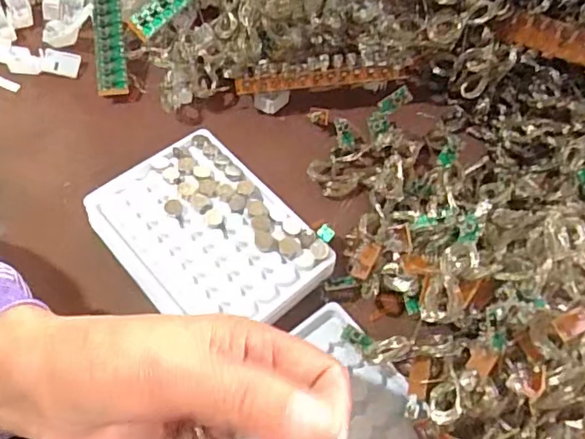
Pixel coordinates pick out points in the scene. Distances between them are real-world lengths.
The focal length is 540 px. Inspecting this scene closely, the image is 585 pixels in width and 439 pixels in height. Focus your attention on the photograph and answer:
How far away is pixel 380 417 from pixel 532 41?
291 millimetres

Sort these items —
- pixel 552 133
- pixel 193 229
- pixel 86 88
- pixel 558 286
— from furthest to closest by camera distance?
1. pixel 86 88
2. pixel 552 133
3. pixel 193 229
4. pixel 558 286

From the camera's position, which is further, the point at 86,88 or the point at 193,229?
the point at 86,88

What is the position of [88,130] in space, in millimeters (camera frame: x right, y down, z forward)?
(-151, -66, 388)

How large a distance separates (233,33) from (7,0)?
21.5cm

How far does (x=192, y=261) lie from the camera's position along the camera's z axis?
31.5 centimetres

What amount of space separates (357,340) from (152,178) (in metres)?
0.161

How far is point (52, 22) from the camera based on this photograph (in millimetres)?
431

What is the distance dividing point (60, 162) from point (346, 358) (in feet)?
0.781

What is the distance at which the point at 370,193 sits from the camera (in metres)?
0.361

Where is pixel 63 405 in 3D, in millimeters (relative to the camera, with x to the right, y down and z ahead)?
(-88, 71, 204)

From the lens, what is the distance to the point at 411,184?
0.360m

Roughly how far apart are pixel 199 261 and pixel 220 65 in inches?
6.51

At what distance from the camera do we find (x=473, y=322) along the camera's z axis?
290mm

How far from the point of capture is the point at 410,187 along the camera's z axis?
0.361m

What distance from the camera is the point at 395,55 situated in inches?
15.66

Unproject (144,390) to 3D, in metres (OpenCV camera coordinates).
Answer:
(-0.054, 0.063, 0.196)

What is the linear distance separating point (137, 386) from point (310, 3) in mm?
336

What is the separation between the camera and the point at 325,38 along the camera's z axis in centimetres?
42.7

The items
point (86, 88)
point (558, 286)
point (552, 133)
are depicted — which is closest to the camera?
point (558, 286)

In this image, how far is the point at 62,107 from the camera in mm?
398

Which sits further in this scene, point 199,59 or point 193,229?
point 199,59

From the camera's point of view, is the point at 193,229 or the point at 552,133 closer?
the point at 193,229
